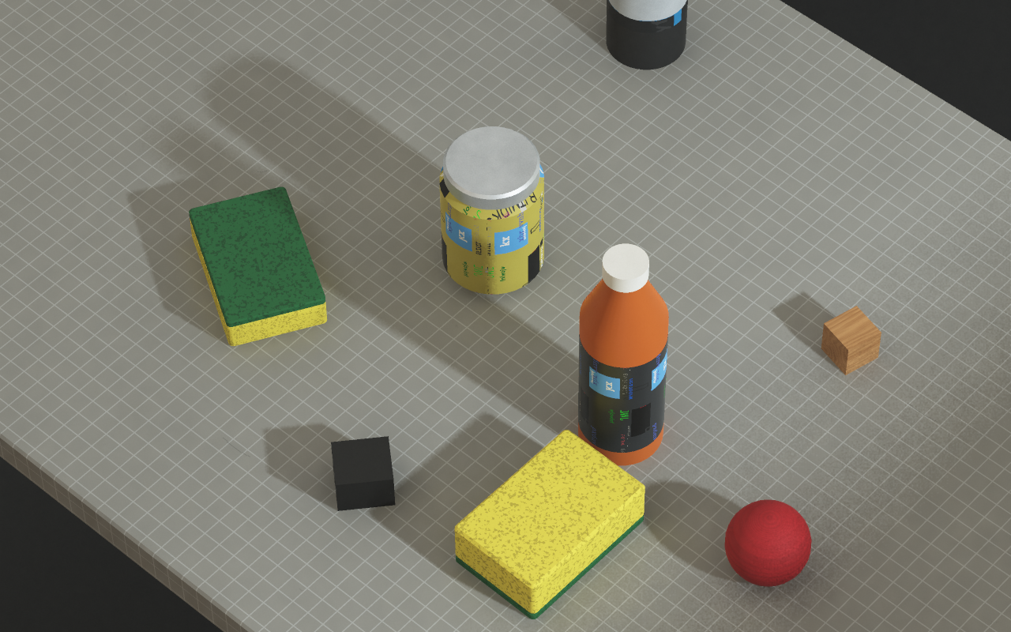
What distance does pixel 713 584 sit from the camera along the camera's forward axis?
2.185 m

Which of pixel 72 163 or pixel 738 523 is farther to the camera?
pixel 72 163

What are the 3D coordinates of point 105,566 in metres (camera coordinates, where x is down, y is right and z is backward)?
(0.228, -0.364, -3.017)

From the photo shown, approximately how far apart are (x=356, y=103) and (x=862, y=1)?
112.0cm

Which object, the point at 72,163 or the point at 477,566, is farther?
the point at 72,163

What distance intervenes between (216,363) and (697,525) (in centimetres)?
35.7

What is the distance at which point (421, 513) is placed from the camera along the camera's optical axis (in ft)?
7.292

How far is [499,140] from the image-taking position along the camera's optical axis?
228.7 cm

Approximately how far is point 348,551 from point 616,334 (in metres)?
0.236

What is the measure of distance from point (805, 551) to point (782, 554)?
0.75 inches

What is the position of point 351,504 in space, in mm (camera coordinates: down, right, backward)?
(126, -103, -2220)

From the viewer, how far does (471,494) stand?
2232mm

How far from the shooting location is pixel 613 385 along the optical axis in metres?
2.177

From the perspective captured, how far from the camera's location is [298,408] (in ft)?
7.477

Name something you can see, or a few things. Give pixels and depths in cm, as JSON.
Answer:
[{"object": "bottle", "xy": [623, 359], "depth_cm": 215.4}, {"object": "block", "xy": [851, 340], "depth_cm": 227.5}]

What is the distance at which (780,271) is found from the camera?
2.351 metres

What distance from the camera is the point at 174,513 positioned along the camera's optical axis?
7.299ft

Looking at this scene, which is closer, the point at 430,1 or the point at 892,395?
the point at 892,395
